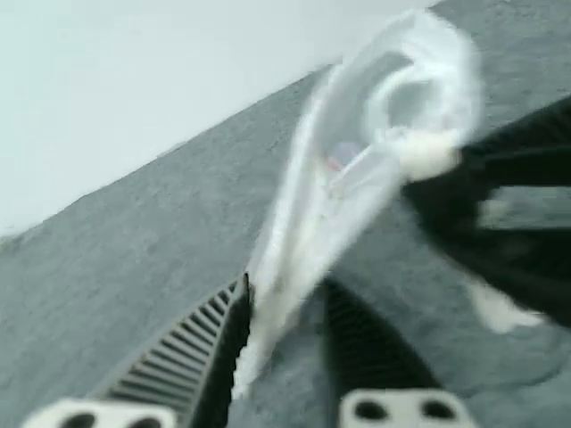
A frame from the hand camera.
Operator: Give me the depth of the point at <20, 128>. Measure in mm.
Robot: Close to 430 millimetres.
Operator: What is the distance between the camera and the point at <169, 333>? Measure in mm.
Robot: I'd estimate 96 millimetres.
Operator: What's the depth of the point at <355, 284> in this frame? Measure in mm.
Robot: I'd say 273 millimetres.
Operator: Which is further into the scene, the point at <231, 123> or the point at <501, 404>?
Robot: That's the point at <231, 123>.
